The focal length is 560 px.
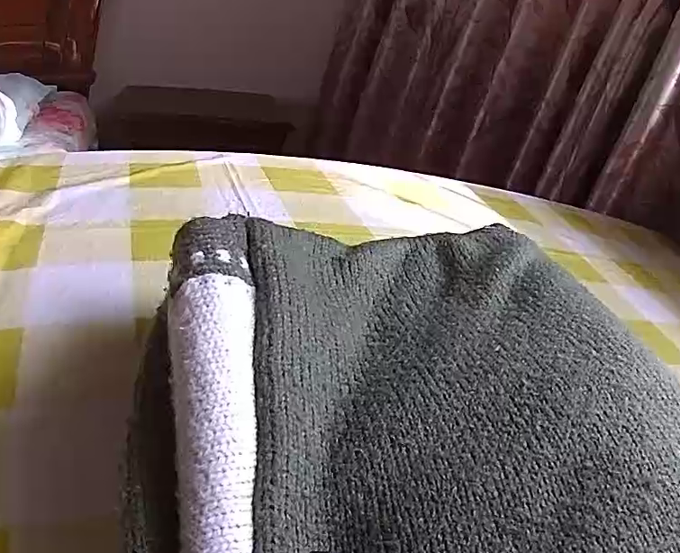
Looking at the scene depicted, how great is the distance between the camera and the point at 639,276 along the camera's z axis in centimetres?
51.8

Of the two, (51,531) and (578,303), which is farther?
(578,303)

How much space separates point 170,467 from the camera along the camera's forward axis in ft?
0.438

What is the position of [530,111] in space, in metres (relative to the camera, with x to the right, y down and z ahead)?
(0.325, -0.313, 0.933)

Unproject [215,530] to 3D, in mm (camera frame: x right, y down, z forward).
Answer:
(-29, 55, 112)

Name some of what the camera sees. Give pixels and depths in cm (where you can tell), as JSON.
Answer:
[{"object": "dark green knitted garment", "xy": [475, 425], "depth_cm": 16.0}, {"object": "white knitted band", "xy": [215, 443]}]

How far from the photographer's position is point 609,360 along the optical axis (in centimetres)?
19.6

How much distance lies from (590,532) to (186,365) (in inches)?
4.78

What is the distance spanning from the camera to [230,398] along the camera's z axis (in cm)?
14.2

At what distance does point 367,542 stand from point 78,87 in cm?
168.8

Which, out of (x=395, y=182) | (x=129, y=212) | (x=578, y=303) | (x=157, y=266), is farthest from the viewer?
(x=395, y=182)

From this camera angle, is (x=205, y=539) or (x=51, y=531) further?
(x=51, y=531)

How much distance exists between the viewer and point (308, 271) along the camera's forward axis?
21.0 centimetres

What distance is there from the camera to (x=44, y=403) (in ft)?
0.651

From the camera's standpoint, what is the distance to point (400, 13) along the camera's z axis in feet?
4.420

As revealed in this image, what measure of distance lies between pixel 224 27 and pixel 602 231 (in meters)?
1.418

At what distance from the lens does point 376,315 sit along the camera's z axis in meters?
0.204

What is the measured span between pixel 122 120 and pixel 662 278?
1.321 m
